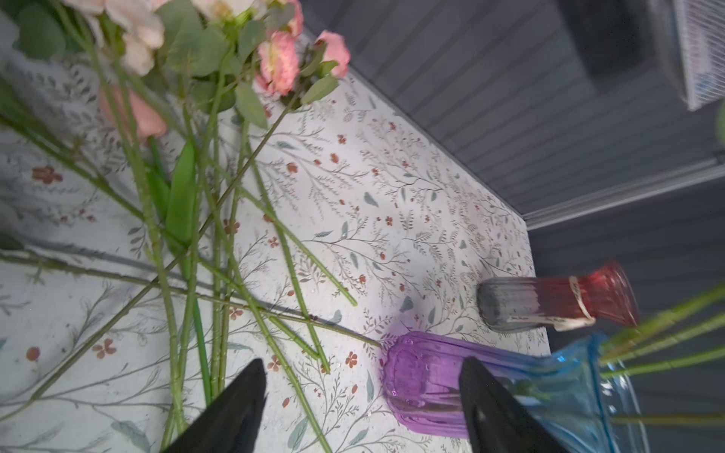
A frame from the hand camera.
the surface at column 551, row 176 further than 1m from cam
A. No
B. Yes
A.
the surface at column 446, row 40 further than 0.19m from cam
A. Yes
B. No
A.
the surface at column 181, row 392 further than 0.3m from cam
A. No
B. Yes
A.
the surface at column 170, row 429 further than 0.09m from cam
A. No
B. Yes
B.
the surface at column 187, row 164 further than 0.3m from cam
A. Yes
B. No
B.
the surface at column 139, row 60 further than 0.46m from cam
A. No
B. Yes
A.
